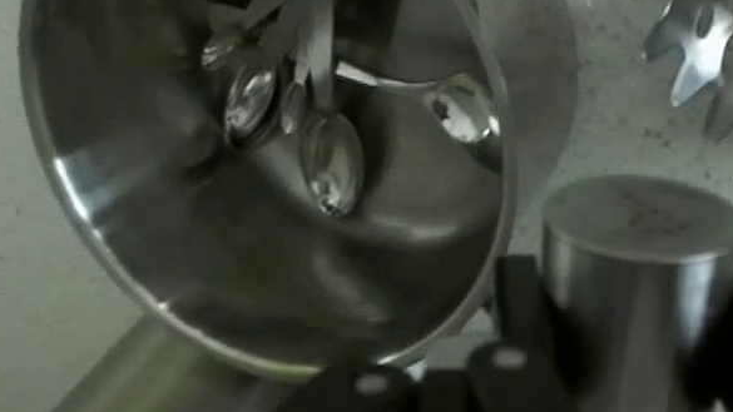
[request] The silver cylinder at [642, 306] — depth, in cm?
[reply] 13.9 centimetres
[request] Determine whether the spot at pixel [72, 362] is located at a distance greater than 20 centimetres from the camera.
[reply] yep
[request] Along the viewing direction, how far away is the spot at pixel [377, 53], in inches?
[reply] 14.2 inches
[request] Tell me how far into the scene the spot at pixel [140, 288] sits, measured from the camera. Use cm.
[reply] 32.7 centimetres
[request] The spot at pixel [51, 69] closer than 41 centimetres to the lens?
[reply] yep
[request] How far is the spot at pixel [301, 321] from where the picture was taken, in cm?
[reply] 33.6 centimetres
